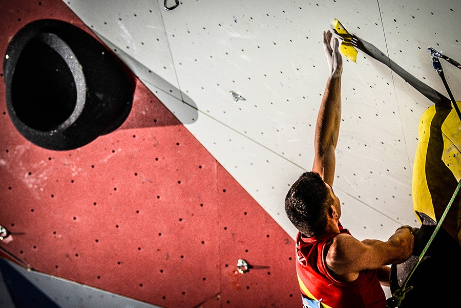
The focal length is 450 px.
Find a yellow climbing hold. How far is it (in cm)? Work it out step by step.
Pixel: (346, 41)
Opposite edges: (335, 19), (354, 61)
Size in pixels = sqrt((354 - 335)**2 + (61 - 19)**2) = 46 px
True size ~ 20.0 cm
Distance from the camera = focal length * true size / size in pixels = 450 * 20.0 / 46 = 195.7 cm
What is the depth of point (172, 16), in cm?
218.0
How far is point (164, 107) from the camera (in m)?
2.337
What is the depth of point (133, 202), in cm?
243.3
